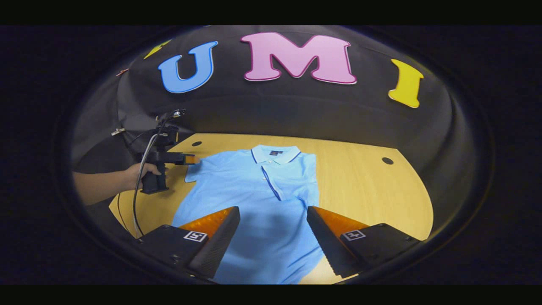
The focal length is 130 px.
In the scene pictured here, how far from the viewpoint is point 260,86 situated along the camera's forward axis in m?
0.38

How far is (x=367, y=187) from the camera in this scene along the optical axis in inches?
11.74

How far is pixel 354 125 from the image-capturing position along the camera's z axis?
1.383 feet

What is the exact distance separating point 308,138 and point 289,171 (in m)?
0.26

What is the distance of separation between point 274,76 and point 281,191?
0.41 meters

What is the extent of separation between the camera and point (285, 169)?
383mm

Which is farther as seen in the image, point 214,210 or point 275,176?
point 275,176

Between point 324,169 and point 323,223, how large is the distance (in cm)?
31.3

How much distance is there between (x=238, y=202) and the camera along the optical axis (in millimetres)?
290

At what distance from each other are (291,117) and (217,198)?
422mm

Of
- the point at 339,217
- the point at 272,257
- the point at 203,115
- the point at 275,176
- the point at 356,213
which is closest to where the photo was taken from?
the point at 339,217

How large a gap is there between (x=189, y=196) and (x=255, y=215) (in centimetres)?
19.8

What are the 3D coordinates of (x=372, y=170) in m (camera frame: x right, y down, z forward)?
(0.382, 0.032, 0.363)

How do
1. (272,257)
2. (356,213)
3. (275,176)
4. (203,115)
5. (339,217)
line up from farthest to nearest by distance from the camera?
(203,115) → (275,176) → (356,213) → (272,257) → (339,217)

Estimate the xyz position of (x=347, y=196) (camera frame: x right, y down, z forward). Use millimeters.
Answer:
(204, 103, 283)

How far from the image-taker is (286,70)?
0.30 metres

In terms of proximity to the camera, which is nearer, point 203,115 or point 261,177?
point 261,177

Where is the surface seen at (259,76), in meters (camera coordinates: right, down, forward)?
(-0.040, -0.334, 0.338)

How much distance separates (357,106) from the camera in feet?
1.13

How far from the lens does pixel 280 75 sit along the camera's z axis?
1.057 ft

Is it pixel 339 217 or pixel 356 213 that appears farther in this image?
pixel 356 213

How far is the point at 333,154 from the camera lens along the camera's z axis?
1.468ft

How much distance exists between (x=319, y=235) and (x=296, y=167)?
30.0 centimetres
